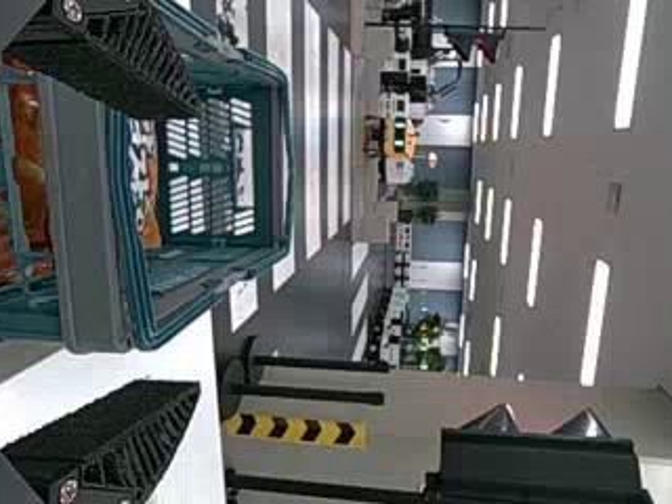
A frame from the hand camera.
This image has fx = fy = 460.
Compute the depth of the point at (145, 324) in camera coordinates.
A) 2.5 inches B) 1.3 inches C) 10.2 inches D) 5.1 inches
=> C
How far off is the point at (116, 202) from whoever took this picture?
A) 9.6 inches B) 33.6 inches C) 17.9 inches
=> A
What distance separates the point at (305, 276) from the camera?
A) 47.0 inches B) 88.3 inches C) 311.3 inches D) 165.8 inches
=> D
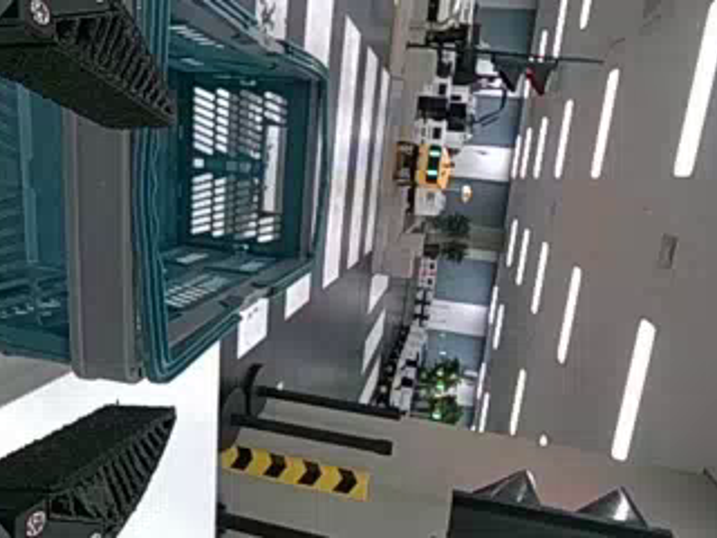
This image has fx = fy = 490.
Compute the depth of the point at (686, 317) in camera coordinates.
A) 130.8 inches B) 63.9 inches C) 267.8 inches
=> A
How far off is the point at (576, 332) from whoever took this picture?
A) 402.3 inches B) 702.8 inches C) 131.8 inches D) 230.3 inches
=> D
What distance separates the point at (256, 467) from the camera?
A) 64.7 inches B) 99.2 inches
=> B
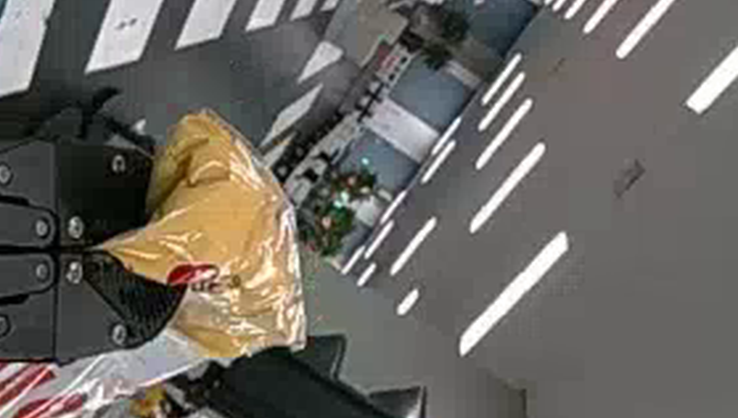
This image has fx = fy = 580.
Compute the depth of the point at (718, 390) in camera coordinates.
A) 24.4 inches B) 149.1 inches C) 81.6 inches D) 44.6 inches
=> C
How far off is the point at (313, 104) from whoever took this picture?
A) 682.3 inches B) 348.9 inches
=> B
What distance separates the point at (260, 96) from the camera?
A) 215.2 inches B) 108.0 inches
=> A
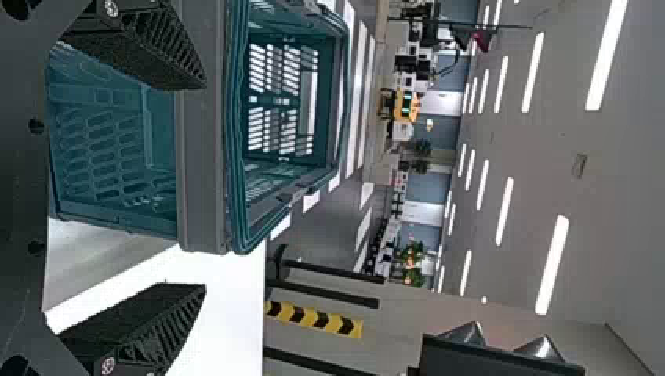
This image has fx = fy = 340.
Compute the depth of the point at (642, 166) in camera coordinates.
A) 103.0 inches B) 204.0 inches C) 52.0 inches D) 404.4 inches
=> A
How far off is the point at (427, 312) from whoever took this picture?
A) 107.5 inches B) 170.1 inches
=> A
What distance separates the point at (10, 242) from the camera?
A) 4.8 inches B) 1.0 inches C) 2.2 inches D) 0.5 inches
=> A
